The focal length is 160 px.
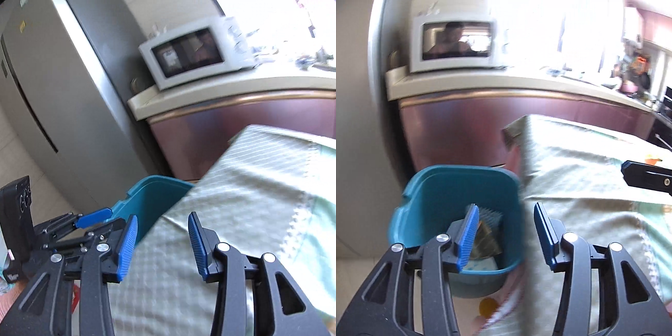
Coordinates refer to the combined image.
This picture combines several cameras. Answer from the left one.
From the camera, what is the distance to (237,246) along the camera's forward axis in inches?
5.62

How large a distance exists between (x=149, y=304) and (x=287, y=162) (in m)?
0.269

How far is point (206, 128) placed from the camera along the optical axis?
1.707 ft

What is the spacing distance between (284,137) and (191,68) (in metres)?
0.507

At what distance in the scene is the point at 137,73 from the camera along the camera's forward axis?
640mm

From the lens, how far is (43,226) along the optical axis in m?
0.166

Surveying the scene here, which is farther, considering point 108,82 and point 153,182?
point 108,82

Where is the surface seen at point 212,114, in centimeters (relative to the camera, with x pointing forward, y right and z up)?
(48.1, 14.4, 17.3)

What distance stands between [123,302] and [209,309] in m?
0.099

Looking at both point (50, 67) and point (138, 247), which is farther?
point (50, 67)

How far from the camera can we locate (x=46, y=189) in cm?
100.7

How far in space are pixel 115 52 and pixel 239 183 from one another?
674 mm

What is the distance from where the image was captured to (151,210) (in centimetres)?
43.4

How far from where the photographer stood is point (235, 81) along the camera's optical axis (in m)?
0.388

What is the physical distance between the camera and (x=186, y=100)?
1.571ft

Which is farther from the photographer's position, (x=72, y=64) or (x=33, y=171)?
(x=33, y=171)

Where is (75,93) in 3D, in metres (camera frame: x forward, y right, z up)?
(0.458, -0.327, 0.276)
